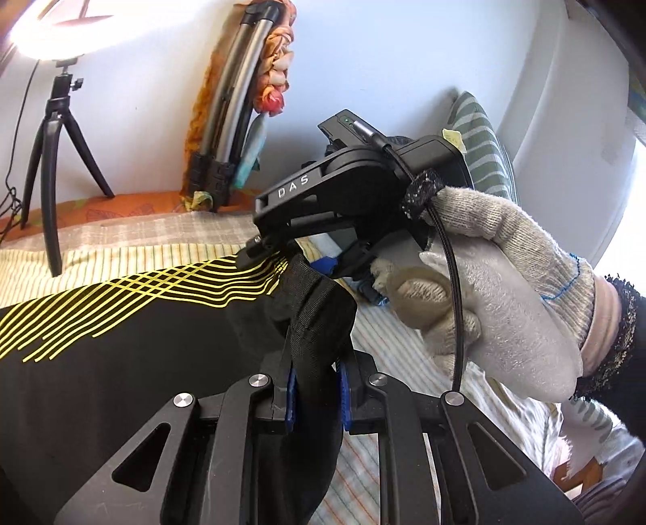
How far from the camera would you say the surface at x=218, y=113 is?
approximately 26.7 cm

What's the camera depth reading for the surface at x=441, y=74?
approximately 45.4 cm

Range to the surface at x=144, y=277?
approximately 18.1 cm

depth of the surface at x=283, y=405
approximately 6.7 cm

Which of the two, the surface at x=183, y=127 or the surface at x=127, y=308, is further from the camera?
the surface at x=183, y=127

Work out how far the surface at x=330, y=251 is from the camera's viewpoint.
approximately 29.8 cm

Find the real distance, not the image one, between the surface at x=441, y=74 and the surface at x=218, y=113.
approximately 58.5 cm

